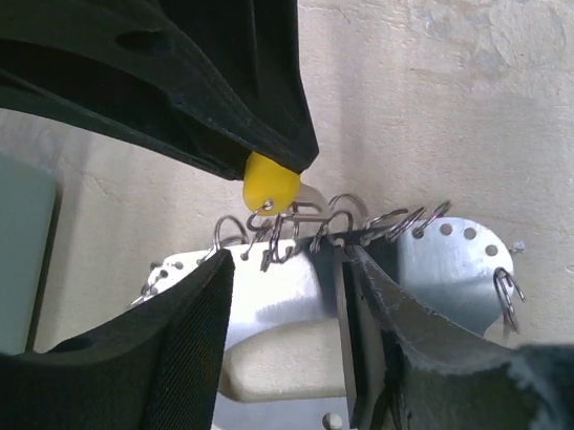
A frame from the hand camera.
Input: What's the distance between the gripper's fingertips and the yellow tag near (272,184)? Tell me briefly.
Output: About 1.0 in straight-line.
